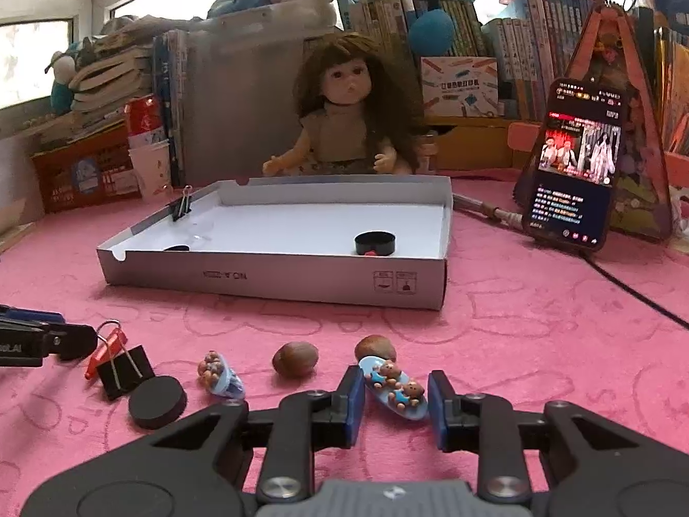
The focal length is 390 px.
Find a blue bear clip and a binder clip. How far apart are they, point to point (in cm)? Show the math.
Blue bear clip: at (392, 387), depth: about 15.0 cm
Binder clip: at (125, 370), depth: about 17.3 cm
Difference in the image plane: about 15.0 cm
Depth difference = 17.3 - 15.0 = 2.3 cm
Straight-line distance = sqrt(difference in the image plane^2 + depth difference^2) = sqrt(15.0^2 + 2.3^2) = 15.2 cm
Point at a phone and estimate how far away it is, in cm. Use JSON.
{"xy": [573, 161], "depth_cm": 31.7}
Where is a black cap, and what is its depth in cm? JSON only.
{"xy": [160, 398], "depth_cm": 16.4}
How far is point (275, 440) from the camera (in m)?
0.071
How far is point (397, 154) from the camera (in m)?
0.500
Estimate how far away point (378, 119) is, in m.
0.487
